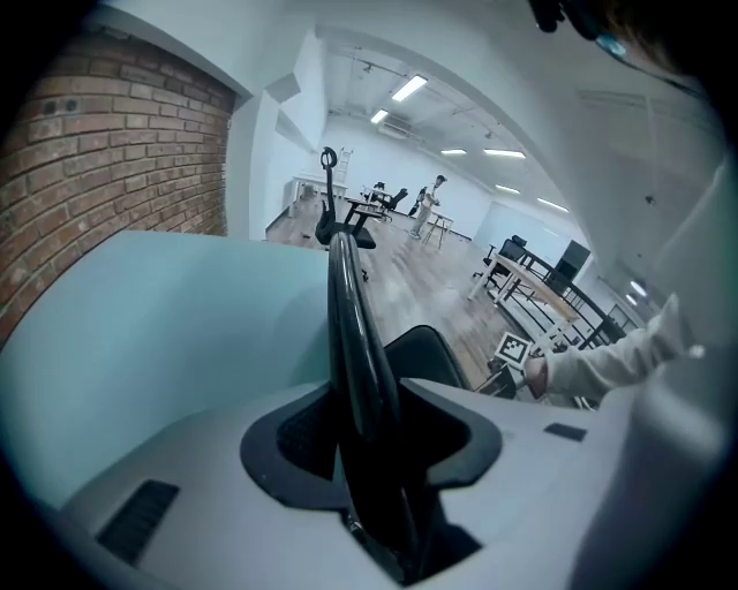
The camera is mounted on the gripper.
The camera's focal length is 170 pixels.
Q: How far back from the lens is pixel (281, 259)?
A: The camera is 41.7cm from pixel (281, 259).
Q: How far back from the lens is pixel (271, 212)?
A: The camera is 233.4cm from pixel (271, 212).
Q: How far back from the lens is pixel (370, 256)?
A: The camera is 255.3cm from pixel (370, 256).
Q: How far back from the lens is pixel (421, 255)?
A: The camera is 336.0cm from pixel (421, 255).
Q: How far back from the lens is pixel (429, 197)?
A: The camera is 378.4cm from pixel (429, 197).
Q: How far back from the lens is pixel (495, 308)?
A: The camera is 249.3cm from pixel (495, 308).
